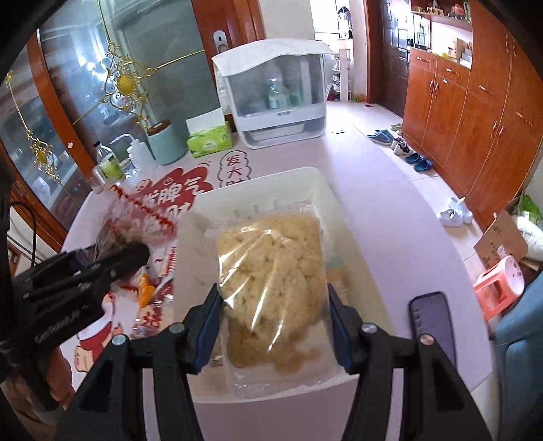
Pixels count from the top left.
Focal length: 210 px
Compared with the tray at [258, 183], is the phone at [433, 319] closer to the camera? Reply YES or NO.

YES

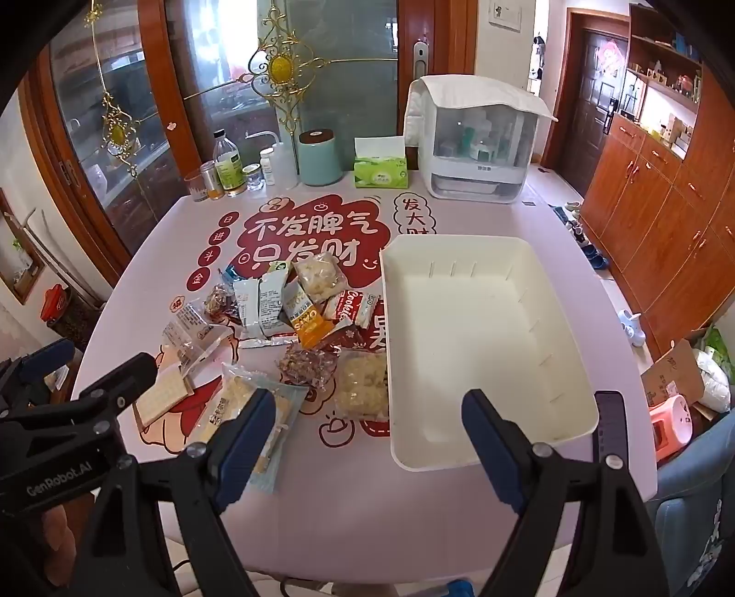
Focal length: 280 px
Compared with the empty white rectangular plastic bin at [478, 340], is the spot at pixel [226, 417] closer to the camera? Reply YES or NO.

YES

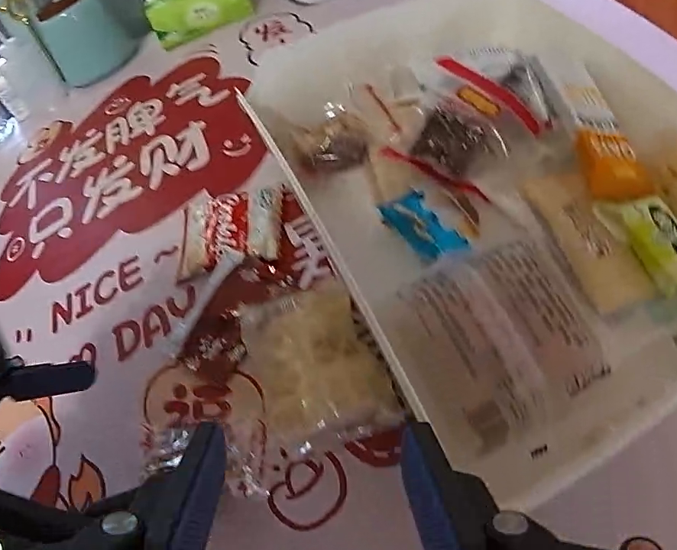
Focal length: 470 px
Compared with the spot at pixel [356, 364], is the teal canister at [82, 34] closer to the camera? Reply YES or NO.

NO

